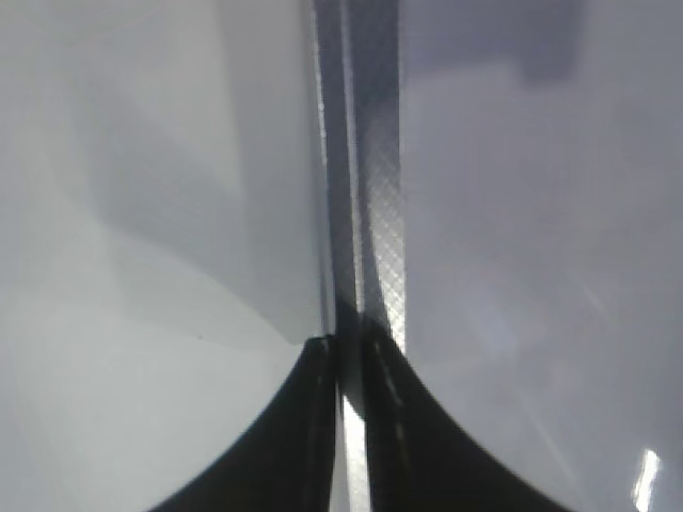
**Question:** When you look at this picture and think about how far things are from the camera, which would you say is nearer, the point at x=169, y=357 or the point at x=113, y=106?
**Answer:** point at x=113, y=106

**Question:** What depth would a depth sensor at the camera report for the point at x=377, y=207 in millimetres? A rough figure will do. Number only.
**Answer:** 108

**Question:** dist the point at x=620, y=101 to the point at x=359, y=299 in millimetres? A rough figure will do. Number only.
**Answer:** 67

**Question:** distance from camera to the point at x=73, y=437 in millimetres? A rough figure will do. Number only.
**Answer:** 116

